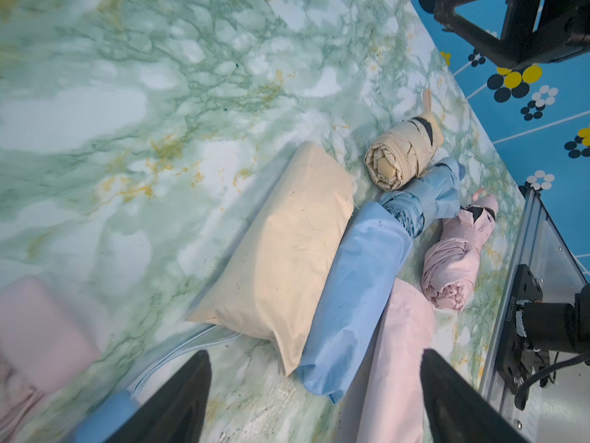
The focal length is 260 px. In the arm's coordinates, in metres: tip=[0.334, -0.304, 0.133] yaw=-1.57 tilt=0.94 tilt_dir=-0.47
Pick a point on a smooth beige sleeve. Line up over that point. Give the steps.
Smooth beige sleeve: at (261, 301)
Where the gripper would land: (226, 338)
Error right in the picture ≈ 0.013 m
Error up in the picture ≈ 0.024 m
Picture right, in the arm's axes = (cos(yaw), sin(yaw)) = (cos(-1.57), sin(-1.57)) = (0.001, -1.000)
Picture up, in the arm's axes = (-sin(yaw), cos(yaw)) = (1.000, 0.001)
Move = error right * picture right + error up * picture up = 0.013 * (0.001, -1.000) + 0.024 * (1.000, 0.001) = (0.024, -0.013) m
New position = tip + move = (0.334, -0.304) + (0.024, -0.013) = (0.358, -0.317) m
Distance to move = sqrt(0.024^2 + (-0.013)^2) = 0.027 m
Lined up already (within 0.02 m)? 0.027 >= 0.02, so no
